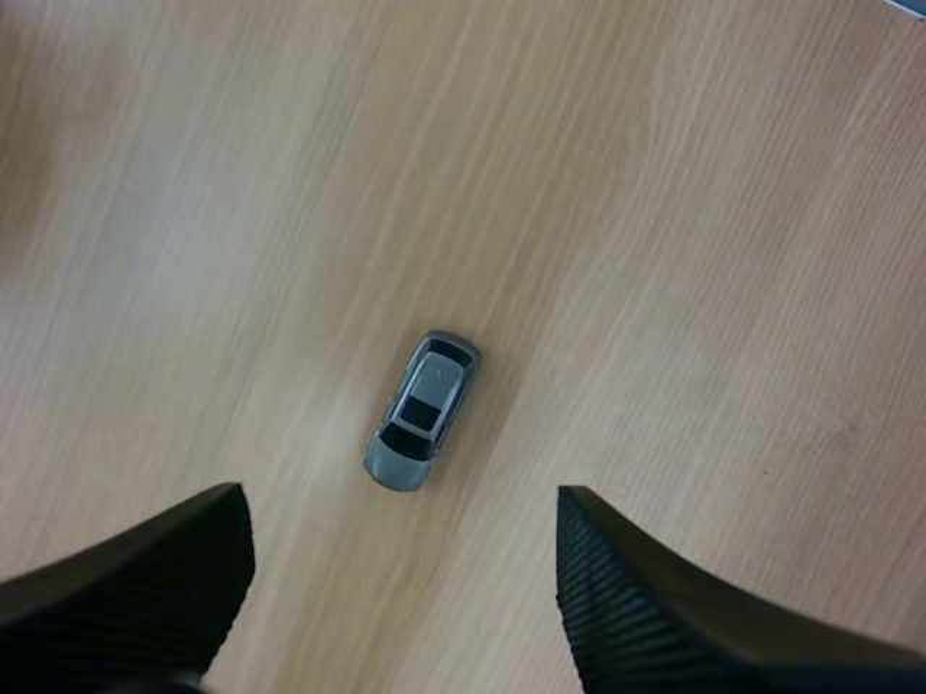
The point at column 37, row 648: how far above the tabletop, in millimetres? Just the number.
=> 175
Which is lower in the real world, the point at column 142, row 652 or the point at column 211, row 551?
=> point at column 211, row 551
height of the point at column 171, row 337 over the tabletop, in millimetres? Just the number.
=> 0
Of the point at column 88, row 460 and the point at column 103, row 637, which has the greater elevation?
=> point at column 103, row 637
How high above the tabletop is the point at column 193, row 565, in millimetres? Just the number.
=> 144
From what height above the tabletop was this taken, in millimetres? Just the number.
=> 234
